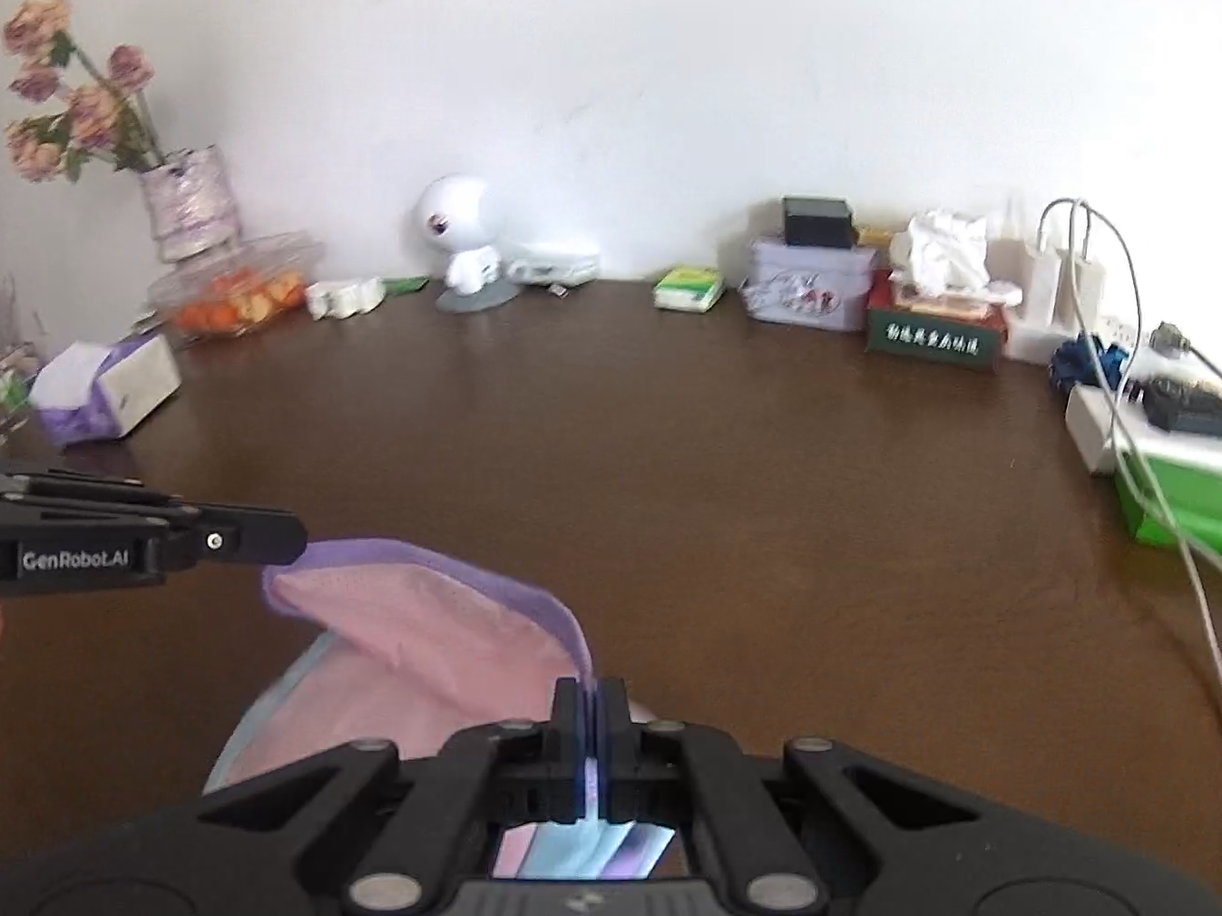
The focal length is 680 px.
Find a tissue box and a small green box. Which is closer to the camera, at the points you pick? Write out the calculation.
Tissue box: pixel (939, 333), depth ≈ 43.4 cm
Small green box: pixel (689, 287), depth ≈ 56.0 cm
Compare the depths: 43.4 < 56.0
Answer: tissue box
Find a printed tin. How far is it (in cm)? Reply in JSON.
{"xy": [812, 287], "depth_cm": 49.6}
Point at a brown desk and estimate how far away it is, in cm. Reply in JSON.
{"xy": [680, 469], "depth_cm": 37.7}
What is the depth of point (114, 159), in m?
0.681
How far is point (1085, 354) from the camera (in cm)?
36.9
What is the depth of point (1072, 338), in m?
0.409
